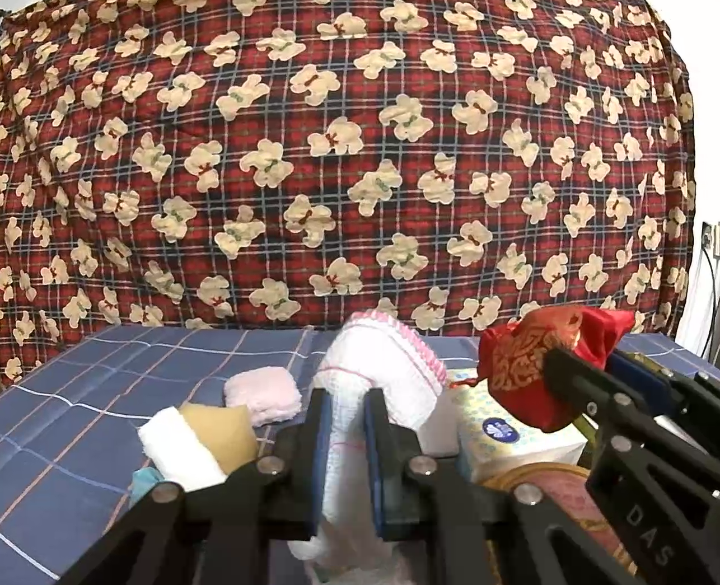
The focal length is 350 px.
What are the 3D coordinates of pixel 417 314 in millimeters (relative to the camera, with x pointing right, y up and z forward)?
(91, -35, 540)

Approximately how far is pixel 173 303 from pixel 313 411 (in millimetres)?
507

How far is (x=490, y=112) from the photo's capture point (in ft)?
1.470

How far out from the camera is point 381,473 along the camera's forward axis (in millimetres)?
74

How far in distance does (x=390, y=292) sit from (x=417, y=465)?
0.448 m

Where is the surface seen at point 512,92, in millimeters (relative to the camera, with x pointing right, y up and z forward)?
(244, 321, 439)

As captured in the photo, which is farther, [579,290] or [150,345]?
[579,290]

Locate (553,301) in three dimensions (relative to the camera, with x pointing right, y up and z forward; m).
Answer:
(0.354, -0.012, 0.556)

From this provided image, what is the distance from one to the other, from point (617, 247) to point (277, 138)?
63.7 cm

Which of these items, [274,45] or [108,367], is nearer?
[108,367]

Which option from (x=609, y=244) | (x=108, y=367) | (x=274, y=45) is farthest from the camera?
(x=609, y=244)

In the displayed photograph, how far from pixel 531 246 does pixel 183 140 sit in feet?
1.894

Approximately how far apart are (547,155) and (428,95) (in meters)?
0.226

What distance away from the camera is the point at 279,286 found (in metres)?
0.499

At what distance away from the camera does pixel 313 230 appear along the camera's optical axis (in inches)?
18.85

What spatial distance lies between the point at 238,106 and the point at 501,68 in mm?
407

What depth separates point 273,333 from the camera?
504mm

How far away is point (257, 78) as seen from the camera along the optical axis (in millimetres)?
420

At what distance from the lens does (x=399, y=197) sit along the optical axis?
0.476 m

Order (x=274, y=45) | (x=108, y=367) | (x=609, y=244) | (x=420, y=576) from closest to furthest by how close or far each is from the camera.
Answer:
(x=420, y=576), (x=108, y=367), (x=274, y=45), (x=609, y=244)

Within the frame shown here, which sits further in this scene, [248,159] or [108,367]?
[248,159]

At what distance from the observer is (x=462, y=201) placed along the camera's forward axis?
1.601 ft

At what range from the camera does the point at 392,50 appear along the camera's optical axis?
42.9 cm
